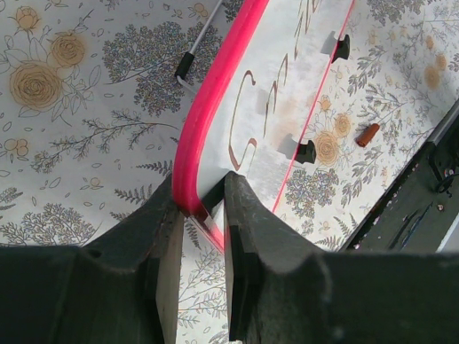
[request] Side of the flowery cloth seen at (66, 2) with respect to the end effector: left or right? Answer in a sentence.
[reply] From the hand's current position, the flowery cloth seen at (66, 2) is to the left.
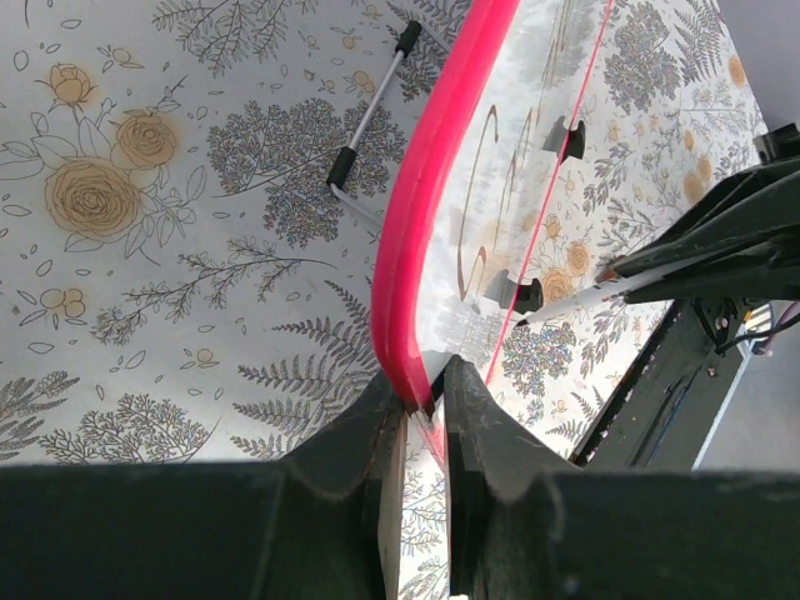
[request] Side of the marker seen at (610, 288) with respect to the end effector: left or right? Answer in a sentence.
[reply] From the hand's current position, the marker seen at (610, 288) is to the right.
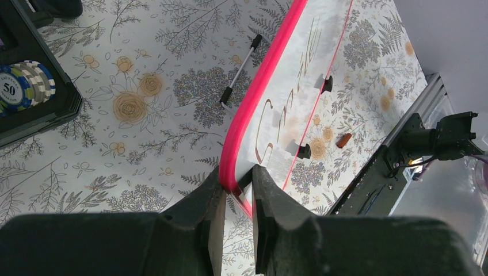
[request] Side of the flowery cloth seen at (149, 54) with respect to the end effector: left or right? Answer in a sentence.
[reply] From the hand's current position, the flowery cloth seen at (149, 54) is to the left.
